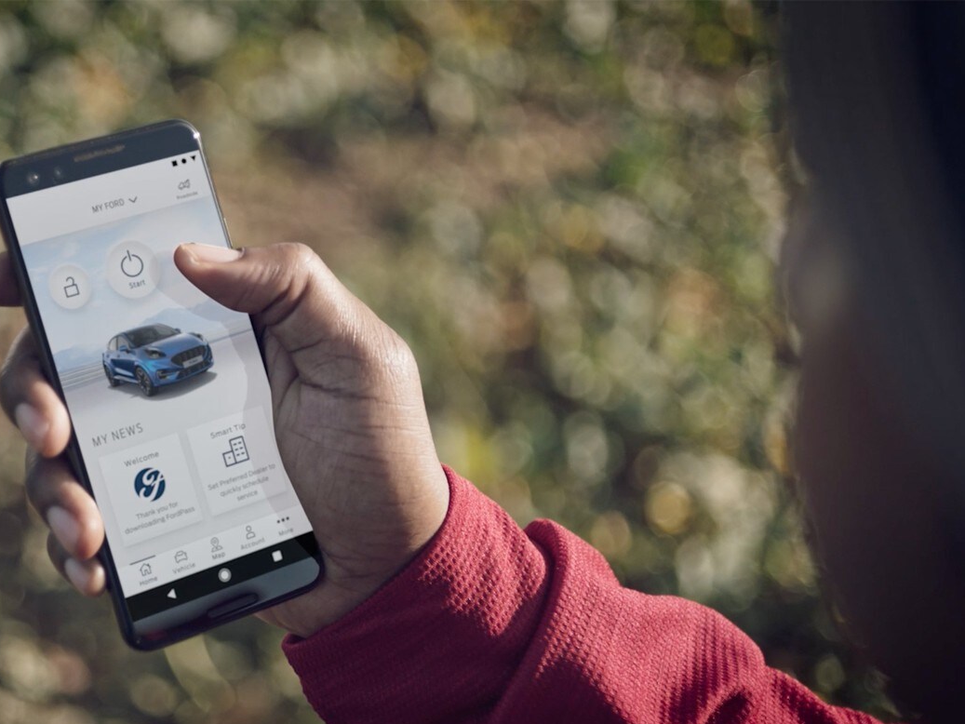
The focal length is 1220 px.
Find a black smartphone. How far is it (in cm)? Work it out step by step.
Pixel: (155, 382)
Edges: (83, 141), (227, 620)
Size in pixels = √((227 − 83)² + (620 − 141)²) = 500 px
Physical size ≈ 14.3 cm
Depth = focal length × physical size / size in pixels = 1220 × 14.3 / 500 = 34.9 cm
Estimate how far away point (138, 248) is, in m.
0.347
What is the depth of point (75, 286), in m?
0.345
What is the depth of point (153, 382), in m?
0.341
